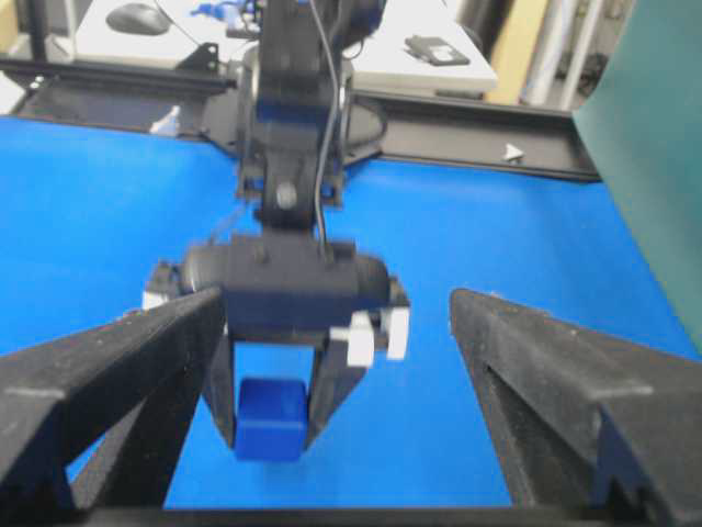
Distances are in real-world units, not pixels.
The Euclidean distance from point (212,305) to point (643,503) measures 9.1 cm.
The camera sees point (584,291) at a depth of 65.4 cm.
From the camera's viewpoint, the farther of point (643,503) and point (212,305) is point (212,305).
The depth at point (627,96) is 81.6 cm.
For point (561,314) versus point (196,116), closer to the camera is point (561,314).
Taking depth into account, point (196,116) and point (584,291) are 45.8 cm apart.
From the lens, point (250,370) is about 51.8 cm away.
